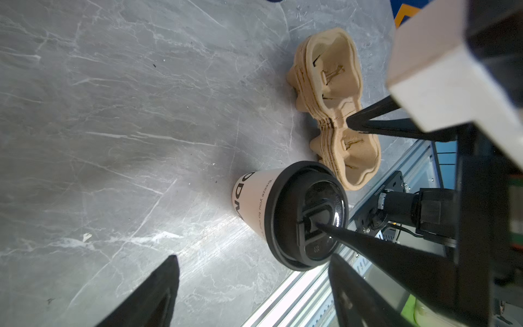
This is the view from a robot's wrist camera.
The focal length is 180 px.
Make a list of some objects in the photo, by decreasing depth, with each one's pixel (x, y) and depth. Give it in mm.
1. beige cardboard cup carrier: [325, 74]; 295 mm
2. white paper coffee cup: [251, 192]; 189 mm

